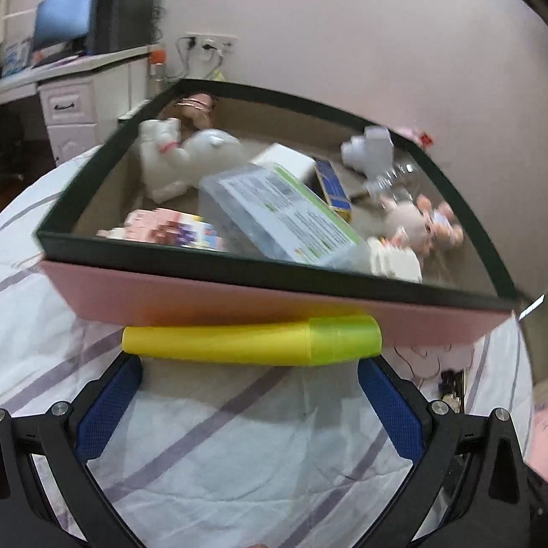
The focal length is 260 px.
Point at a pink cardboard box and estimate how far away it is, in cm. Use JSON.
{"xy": [275, 302], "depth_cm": 9.1}
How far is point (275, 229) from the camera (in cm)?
12.0
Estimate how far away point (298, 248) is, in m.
0.116
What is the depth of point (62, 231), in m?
0.084
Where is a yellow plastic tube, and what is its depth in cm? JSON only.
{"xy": [252, 340], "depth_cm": 9.3}
